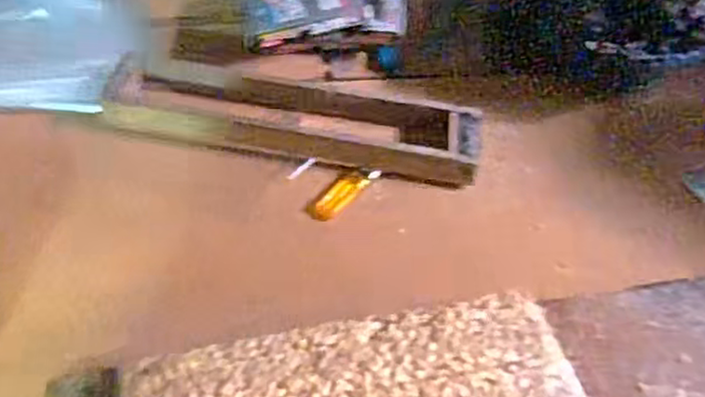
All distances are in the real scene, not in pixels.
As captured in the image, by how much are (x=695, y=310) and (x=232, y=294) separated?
44.1 cm

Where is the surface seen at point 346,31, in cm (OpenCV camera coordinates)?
(-0.9, -21.1, 87.8)

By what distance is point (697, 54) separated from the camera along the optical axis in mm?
807

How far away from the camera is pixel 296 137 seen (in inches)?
31.84

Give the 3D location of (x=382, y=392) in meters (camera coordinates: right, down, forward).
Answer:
(0.022, 0.158, 0.604)

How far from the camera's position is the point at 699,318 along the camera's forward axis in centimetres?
70.4

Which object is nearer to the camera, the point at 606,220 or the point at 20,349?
the point at 20,349

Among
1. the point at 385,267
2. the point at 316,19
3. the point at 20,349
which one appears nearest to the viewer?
the point at 20,349

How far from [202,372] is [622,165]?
0.513 metres

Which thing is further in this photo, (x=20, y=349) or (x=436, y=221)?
(x=436, y=221)

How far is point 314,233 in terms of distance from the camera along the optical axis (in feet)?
2.506

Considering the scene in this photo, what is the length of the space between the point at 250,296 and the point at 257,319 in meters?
0.024

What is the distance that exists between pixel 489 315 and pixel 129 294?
0.355 m

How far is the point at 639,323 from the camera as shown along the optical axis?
699 millimetres

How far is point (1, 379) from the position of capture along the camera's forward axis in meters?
0.631

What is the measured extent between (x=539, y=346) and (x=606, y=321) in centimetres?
9.5

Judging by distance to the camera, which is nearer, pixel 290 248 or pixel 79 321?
pixel 79 321

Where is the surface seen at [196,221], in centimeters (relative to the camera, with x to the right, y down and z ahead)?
(-17.5, 2.5, 77.4)

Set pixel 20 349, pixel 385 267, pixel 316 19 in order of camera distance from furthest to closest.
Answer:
pixel 316 19 > pixel 385 267 > pixel 20 349

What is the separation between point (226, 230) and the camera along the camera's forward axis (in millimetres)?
769

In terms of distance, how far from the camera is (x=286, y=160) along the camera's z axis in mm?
796

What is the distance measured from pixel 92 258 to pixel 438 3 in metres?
0.526

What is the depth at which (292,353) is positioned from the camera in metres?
0.618
